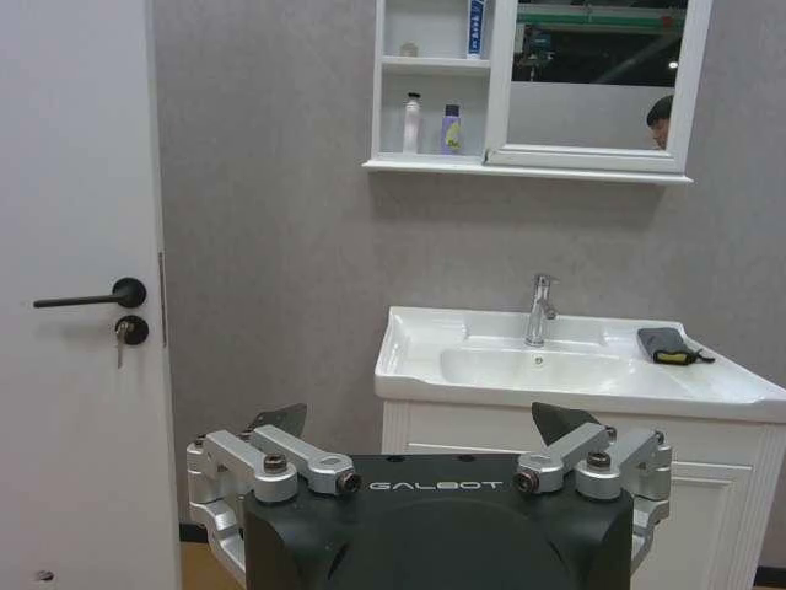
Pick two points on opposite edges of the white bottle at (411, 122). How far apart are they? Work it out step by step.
Real span ≈ 14.7 cm
Endpoints: (410, 153), (413, 93)
Apparent span = √((413 − 410)² + (153 − 93)²) = 60 px
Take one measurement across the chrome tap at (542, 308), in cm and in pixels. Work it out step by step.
Real span ≈ 19.3 cm
Endpoints: (537, 347), (548, 275)
Apparent span = √((548 − 537)² + (347 − 275)²) = 73 px
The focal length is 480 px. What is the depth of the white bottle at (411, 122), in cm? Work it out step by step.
Distance from the camera = focal length × real span / apparent span = 480 × 14.7 / 60 = 117.6 cm
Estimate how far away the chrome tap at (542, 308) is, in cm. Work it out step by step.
Distance from the camera = focal length × real span / apparent span = 480 × 19.3 / 73 = 126.9 cm
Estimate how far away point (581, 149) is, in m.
1.136
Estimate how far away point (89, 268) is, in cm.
78.1
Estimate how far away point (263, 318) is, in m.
1.384
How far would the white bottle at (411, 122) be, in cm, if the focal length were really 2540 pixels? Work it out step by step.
Distance from the camera = focal length × real span / apparent span = 2540 × 14.7 / 60 = 622.3 cm
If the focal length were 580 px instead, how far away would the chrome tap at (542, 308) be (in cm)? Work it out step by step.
Distance from the camera = focal length × real span / apparent span = 580 × 19.3 / 73 = 153.3 cm
